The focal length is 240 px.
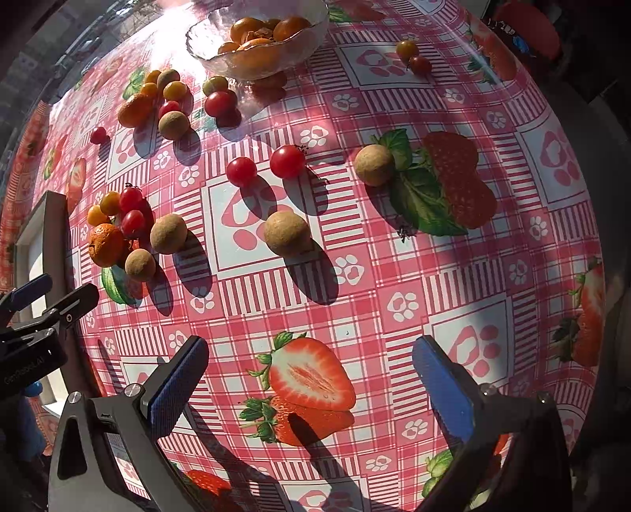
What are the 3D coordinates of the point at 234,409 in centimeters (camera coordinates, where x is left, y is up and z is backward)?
(5.5, -10.3, -15.0)

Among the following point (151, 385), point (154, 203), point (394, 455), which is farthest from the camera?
point (154, 203)

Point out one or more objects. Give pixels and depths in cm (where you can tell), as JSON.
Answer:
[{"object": "glass bowl", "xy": [311, 28]}, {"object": "longan", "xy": [286, 232], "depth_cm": 12.7}]

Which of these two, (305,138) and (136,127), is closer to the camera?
(305,138)

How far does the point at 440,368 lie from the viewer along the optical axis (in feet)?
0.25

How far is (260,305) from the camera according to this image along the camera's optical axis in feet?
0.49

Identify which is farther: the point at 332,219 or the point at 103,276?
the point at 103,276

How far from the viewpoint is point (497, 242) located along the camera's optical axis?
0.437 feet

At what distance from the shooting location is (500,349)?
0.424 ft

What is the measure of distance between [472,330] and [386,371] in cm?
6.5

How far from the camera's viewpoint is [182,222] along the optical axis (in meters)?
0.14

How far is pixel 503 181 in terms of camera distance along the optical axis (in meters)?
0.13

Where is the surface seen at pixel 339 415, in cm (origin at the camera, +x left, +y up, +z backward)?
(-2.0, -9.9, -14.1)

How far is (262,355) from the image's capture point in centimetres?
15.0

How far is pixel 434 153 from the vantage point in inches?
5.56

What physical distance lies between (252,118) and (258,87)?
37 mm

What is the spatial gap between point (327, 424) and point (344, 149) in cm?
18.8

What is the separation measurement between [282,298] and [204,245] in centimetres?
6.6
